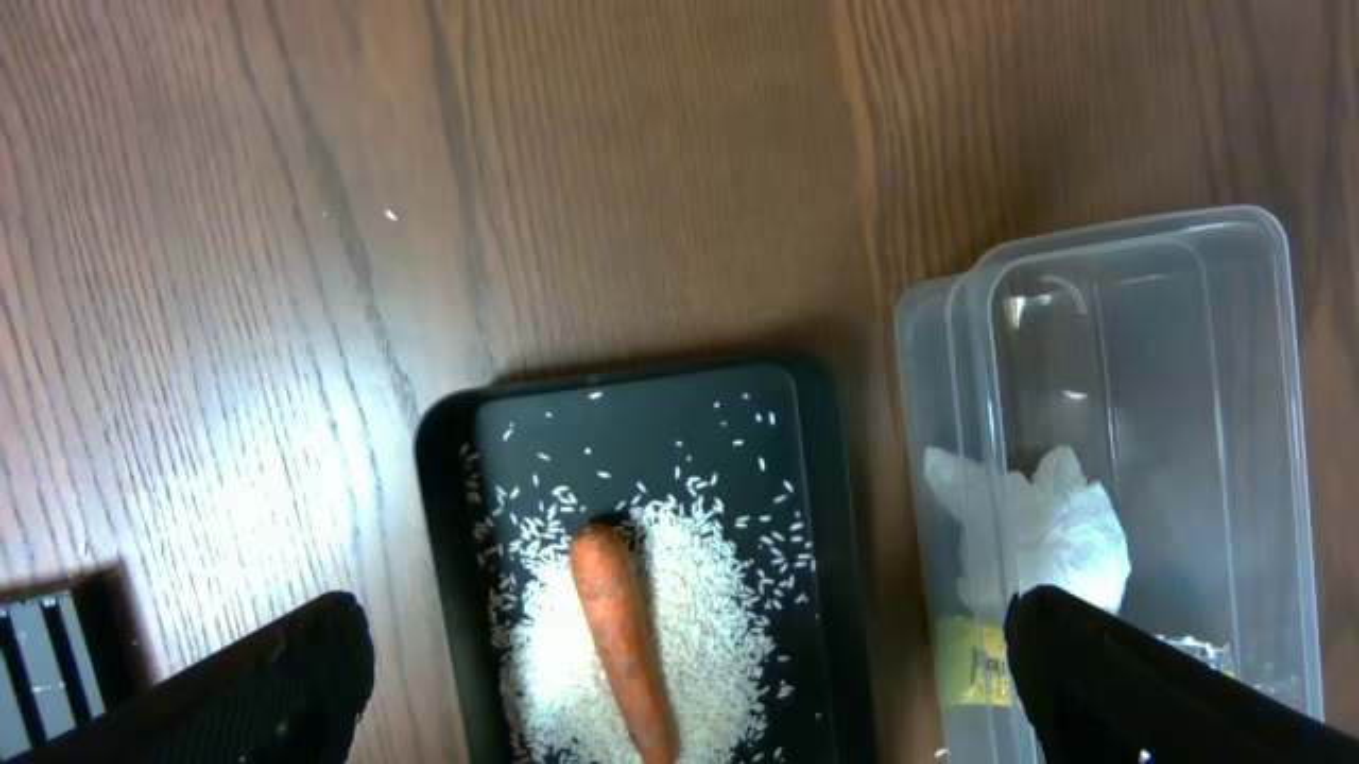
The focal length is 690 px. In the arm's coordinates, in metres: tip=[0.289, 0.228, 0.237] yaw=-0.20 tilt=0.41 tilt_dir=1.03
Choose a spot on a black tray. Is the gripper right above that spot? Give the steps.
Black tray: pixel (652, 412)
Spot straight below the gripper: (610, 414)
Offset right in the picture ≈ 0.020 m
Offset up in the picture ≈ 0.001 m
Picture right, in the arm's axes = (cos(yaw), sin(yaw)) = (cos(-0.20), sin(-0.20)) = (0.980, -0.199)
Picture up, in the arm's axes = (-sin(yaw), cos(yaw)) = (0.199, 0.980)
Move = offset right × picture right + offset up × picture up = 0.020 × (0.980, -0.199) + 0.001 × (0.199, 0.980) = (0.020, -0.003) m
New position = tip + move = (0.289, 0.228) + (0.020, -0.003) = (0.309, 0.225) m
Distance to move = √(0.020² + (-0.003)²) = 0.02022 m
Lined up (within 0.02 m)? 0.02022 ≥ 0.02, so no
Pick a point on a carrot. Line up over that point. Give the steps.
Carrot: pixel (601, 565)
Spot straight below the gripper: (610, 414)
Offset right in the picture ≈ -0.005 m
Offset up in the picture ≈ -0.067 m
Picture right, in the arm's axes = (cos(yaw), sin(yaw)) = (cos(-0.20), sin(-0.20)) = (0.980, -0.199)
Picture up, in the arm's axes = (-sin(yaw), cos(yaw)) = (0.199, 0.980)
Move = offset right × picture right + offset up × picture up = -0.005 × (0.980, -0.199) + (-0.067) × (0.199, 0.980) = (-0.018, -0.065) m
New position = tip + move = (0.289, 0.228) + (-0.018, -0.065) = (0.271, 0.163) m
Distance to move = √((-0.018)² + (-0.065)²) = 0.067 m
Lined up to begin with (within 0.02 m)? 0.067 ≥ 0.02, so no
